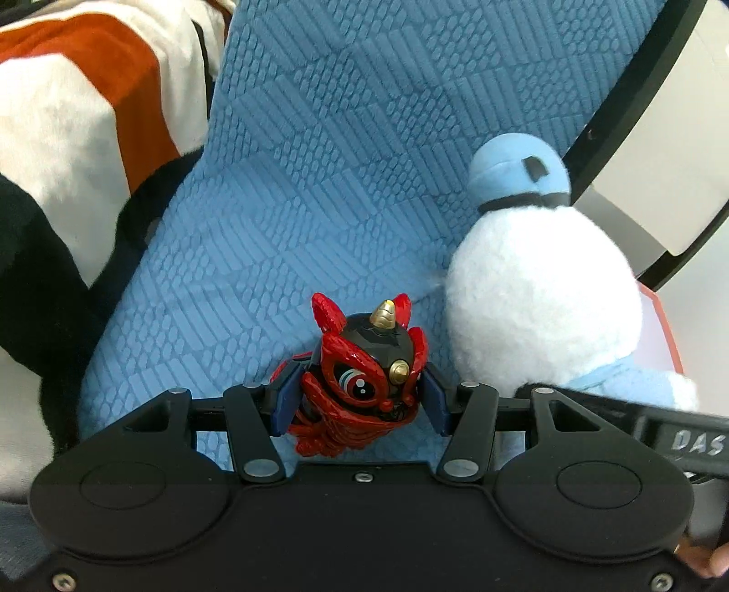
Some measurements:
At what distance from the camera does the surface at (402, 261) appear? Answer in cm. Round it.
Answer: Somewhere near 37 centimetres.
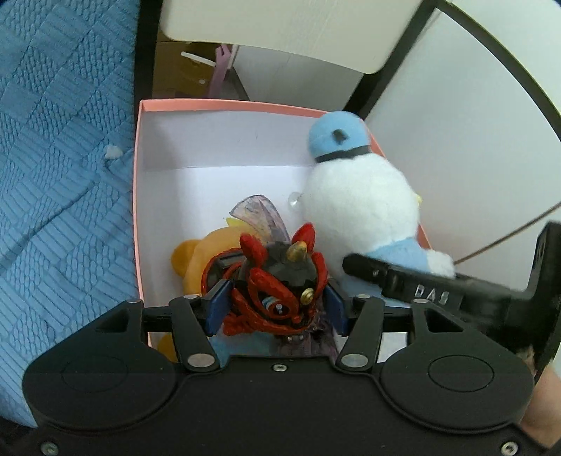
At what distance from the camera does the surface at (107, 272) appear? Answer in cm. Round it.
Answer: Somewhere near 26 centimetres.
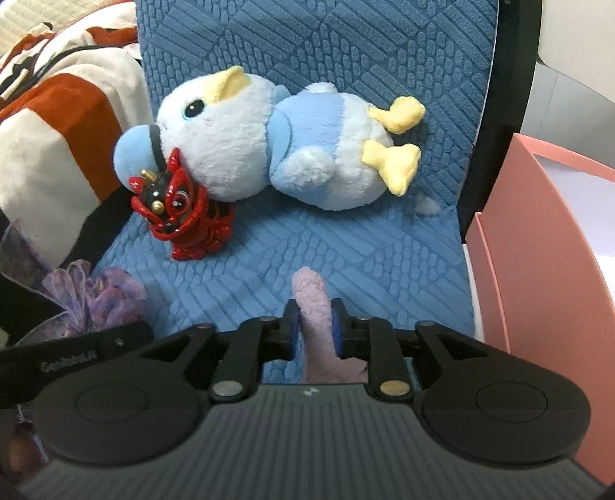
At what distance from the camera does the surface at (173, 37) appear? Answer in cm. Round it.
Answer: Somewhere near 17 centimetres.
